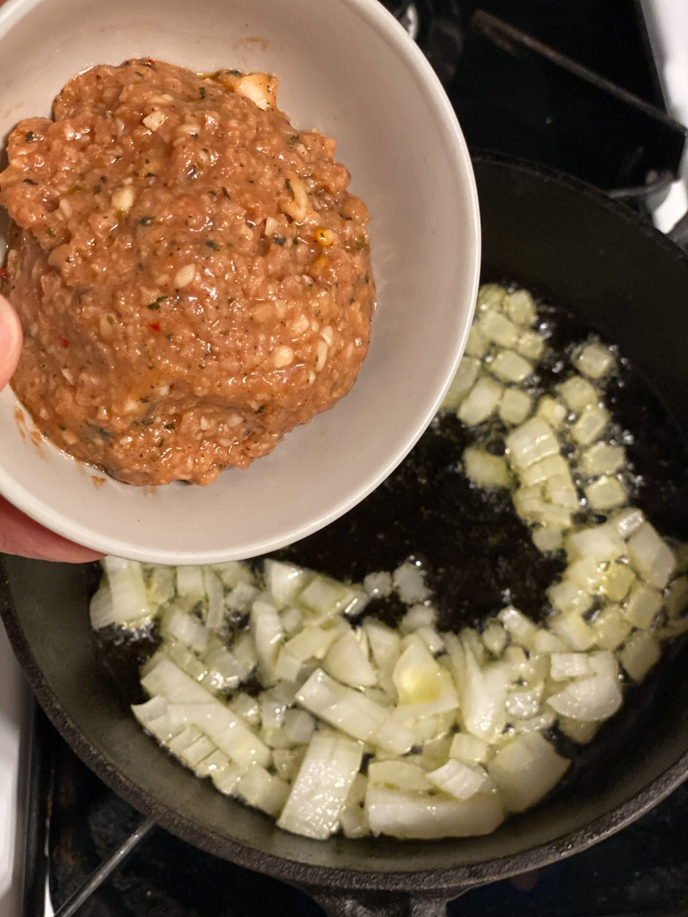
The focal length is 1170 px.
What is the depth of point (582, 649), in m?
0.422
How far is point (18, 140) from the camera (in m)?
0.279
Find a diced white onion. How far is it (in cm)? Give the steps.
Position in the image: (322, 786)
Opposite edges: (300, 834), (343, 736)
Span in the image = sqrt((343 - 300)^2 + (834 - 736)^2) = 107 px
True span: about 3.6 cm
Distance from the camera = focal length * true span / span in the image = 1170 * 3.6 / 107 = 39.4 cm
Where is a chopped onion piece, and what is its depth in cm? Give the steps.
Position in the image: (431, 814)
Opposite edges: (367, 811), (503, 817)
Span in the image = sqrt((503 - 367)^2 + (817 - 811)^2) = 136 px
True span: about 4.6 cm
Distance from the camera = focal length * true span / span in the image = 1170 * 4.6 / 136 = 39.6 cm
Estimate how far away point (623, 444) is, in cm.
44.3
